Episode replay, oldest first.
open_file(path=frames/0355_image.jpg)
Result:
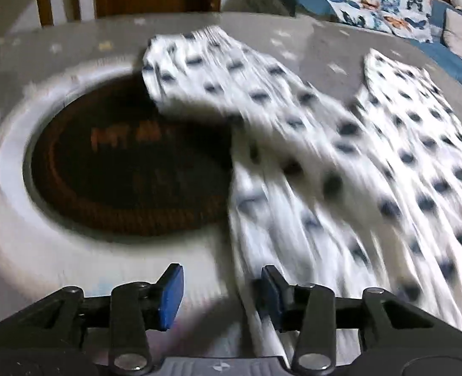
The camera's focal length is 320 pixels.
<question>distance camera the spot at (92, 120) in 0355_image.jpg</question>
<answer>Around 27.6 cm.</answer>
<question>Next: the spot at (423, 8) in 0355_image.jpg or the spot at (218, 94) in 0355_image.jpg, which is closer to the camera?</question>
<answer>The spot at (218, 94) in 0355_image.jpg, by the look of it.</answer>
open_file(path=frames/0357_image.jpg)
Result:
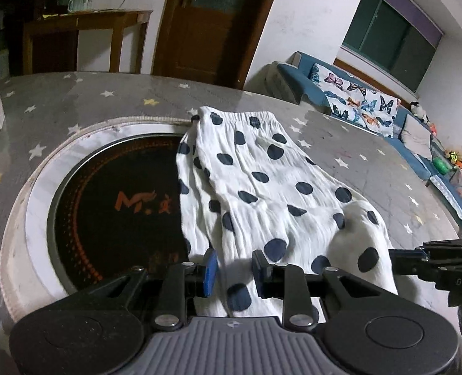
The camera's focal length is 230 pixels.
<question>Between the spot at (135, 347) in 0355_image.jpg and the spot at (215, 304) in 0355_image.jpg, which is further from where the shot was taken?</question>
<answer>My answer is the spot at (215, 304) in 0355_image.jpg.</answer>
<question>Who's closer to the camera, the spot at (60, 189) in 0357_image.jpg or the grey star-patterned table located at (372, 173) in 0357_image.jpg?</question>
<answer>The spot at (60, 189) in 0357_image.jpg is closest.</answer>
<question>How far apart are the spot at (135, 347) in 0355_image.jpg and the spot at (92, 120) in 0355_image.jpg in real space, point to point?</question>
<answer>Close to 26.3 cm.</answer>
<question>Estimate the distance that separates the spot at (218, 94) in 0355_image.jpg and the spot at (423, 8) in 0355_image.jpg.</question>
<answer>It's about 257.0 cm.</answer>
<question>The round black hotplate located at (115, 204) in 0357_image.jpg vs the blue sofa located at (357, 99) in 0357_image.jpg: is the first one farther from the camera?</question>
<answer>no</answer>
